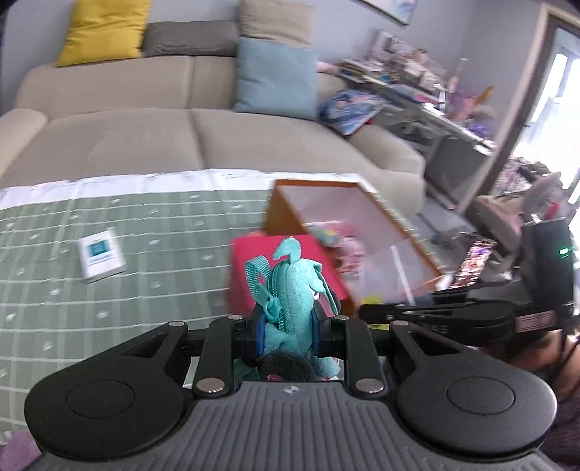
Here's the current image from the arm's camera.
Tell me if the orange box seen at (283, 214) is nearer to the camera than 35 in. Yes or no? Yes
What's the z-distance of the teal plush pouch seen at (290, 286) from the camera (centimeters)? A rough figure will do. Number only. 13
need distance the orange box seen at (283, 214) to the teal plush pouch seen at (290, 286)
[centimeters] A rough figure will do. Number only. 34
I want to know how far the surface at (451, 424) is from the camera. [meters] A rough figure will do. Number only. 0.04
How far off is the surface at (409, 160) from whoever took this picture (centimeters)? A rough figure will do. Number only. 113
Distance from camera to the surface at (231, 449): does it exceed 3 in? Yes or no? No
